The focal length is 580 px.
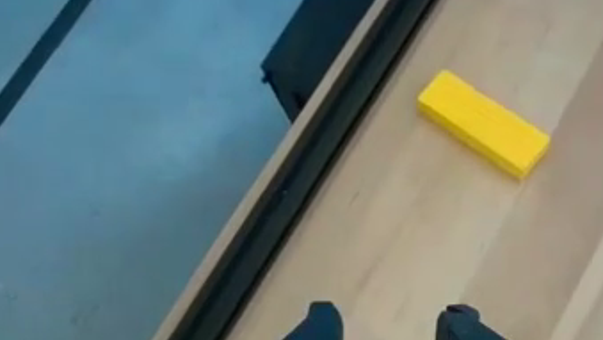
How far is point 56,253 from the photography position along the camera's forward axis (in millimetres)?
1321

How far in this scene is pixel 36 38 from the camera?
1.64 metres

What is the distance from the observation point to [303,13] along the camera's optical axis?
84.7cm

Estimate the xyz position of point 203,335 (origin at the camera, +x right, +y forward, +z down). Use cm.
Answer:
(-5.2, 30.2, 8.8)

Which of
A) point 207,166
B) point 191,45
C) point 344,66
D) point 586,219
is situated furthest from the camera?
point 191,45

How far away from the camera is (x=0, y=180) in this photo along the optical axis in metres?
1.46

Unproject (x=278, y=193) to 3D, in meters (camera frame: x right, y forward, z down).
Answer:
(-0.013, 0.323, 0.013)

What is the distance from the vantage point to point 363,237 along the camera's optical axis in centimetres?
31.4

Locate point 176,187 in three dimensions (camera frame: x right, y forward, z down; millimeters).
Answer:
(-278, 1318, 43)

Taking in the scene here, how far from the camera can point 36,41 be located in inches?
64.27

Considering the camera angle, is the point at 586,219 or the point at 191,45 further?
the point at 191,45

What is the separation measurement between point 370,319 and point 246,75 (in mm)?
1166

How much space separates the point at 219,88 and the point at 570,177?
46.43 inches

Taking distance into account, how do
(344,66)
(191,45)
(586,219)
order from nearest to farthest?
1. (586,219)
2. (344,66)
3. (191,45)

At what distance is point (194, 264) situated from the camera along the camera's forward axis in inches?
48.03

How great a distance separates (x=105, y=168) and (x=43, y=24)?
0.53 metres

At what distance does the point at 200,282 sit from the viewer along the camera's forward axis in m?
0.31

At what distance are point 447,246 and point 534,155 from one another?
6.6 centimetres

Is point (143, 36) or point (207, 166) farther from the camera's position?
point (143, 36)

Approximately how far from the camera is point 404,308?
292 mm

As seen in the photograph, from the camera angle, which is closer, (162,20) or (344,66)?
(344,66)

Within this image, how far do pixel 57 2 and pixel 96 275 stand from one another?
82.9 cm

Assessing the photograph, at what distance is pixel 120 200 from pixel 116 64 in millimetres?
387
